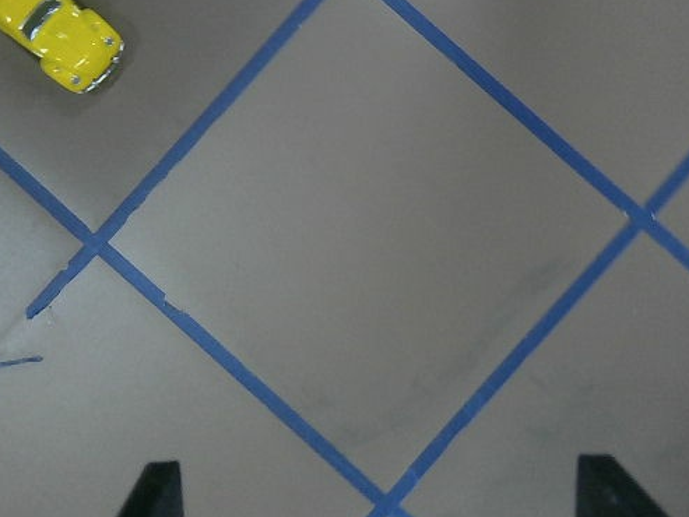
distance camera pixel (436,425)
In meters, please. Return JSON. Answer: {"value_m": 0.415}
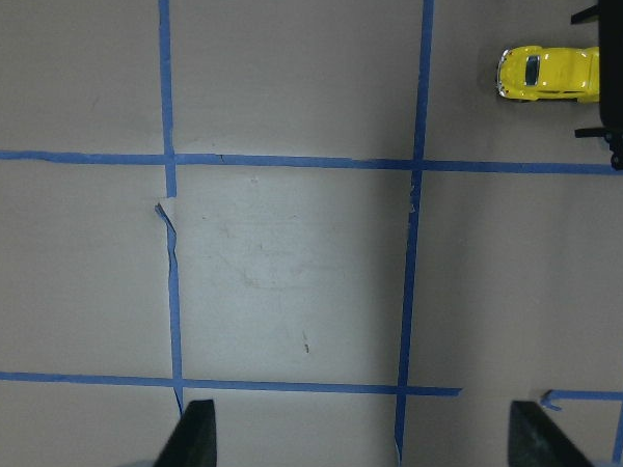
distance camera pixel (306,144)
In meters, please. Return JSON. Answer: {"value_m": 0.467}
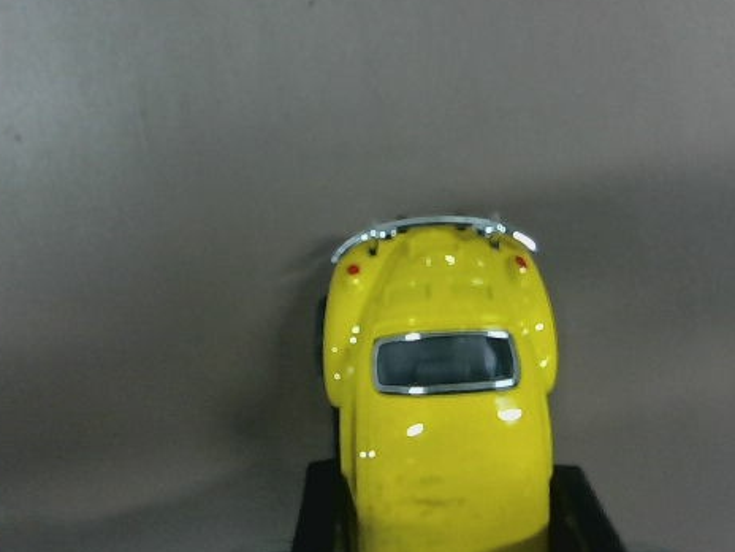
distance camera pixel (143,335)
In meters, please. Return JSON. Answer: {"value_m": 0.165}
